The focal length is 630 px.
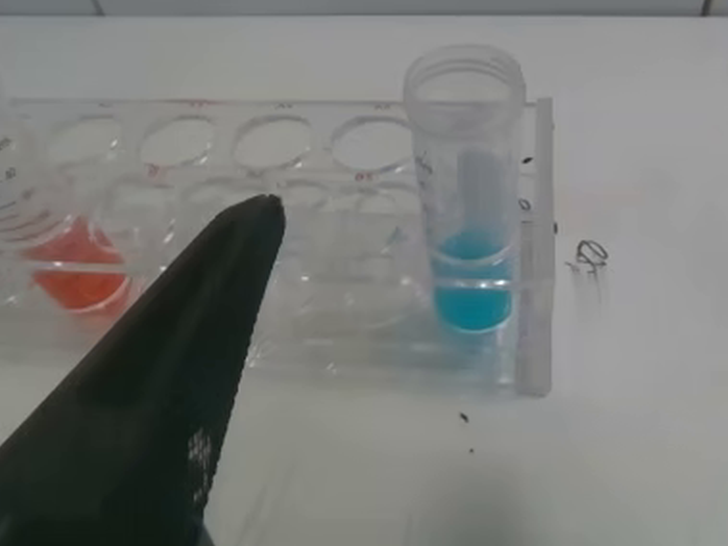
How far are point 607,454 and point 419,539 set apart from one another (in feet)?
0.230

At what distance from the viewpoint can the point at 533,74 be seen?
343 millimetres

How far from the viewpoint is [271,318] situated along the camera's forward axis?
0.262 metres

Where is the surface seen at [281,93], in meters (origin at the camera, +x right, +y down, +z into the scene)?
(-0.046, -0.104, 0.367)

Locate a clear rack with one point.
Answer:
(342,298)

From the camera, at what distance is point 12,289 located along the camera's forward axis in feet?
1.001

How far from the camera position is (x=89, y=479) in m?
0.071

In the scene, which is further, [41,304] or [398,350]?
[41,304]

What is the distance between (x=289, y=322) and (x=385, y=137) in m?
0.112

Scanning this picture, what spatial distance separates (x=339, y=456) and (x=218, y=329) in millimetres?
145

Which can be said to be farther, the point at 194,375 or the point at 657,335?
the point at 657,335

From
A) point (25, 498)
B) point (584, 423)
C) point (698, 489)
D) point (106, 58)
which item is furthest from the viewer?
point (106, 58)

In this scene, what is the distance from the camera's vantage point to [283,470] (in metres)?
0.229

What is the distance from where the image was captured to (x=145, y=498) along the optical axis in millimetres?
76

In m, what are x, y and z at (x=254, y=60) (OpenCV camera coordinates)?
(-0.065, -0.131, 0.392)

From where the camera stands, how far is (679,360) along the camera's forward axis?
0.224m

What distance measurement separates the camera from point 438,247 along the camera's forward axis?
0.626ft

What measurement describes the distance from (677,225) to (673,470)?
0.113m
